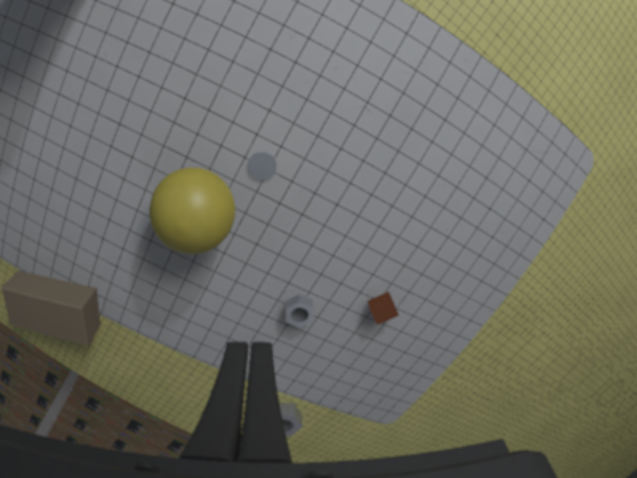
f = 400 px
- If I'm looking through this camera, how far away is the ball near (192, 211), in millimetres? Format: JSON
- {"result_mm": 266}
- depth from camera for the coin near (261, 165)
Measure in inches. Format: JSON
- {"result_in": 12.6}
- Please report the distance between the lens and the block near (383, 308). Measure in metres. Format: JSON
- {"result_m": 0.368}
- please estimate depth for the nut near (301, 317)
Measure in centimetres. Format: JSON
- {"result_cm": 37.9}
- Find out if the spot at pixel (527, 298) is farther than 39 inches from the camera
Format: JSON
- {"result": false}
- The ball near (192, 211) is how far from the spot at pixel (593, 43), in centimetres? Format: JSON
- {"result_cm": 38.8}
